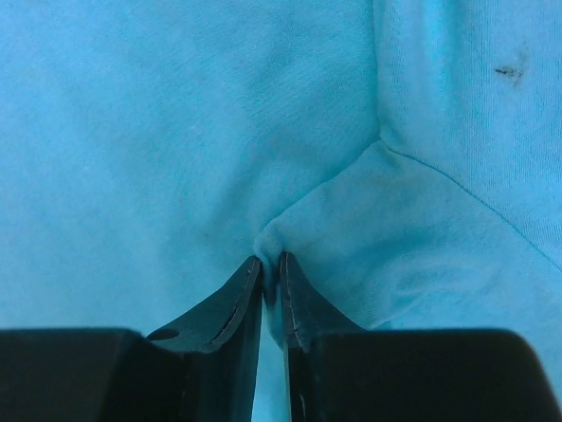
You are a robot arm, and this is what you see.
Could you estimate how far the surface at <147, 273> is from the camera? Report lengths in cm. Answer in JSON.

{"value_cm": 15.6}

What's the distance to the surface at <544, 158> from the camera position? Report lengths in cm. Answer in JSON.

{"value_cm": 11.9}

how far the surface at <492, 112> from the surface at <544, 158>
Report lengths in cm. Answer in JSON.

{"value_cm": 2.5}

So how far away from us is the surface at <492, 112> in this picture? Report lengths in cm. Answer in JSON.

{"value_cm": 11.3}

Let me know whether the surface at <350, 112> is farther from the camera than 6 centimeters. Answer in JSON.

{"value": true}

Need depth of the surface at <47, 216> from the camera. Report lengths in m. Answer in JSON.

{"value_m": 0.149}

